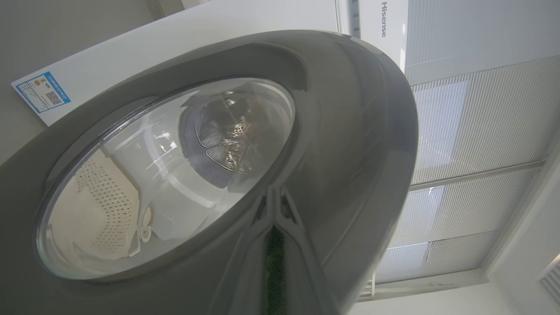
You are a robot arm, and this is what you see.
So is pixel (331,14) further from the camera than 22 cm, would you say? Yes.
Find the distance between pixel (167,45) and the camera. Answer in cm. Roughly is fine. Approximately 37 cm.
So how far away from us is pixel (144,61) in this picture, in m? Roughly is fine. Approximately 0.38 m.
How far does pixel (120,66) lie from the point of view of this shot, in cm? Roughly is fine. Approximately 39 cm.
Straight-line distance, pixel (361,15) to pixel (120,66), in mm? Approximately 435 mm.
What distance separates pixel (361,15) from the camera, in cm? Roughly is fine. Approximately 34 cm.
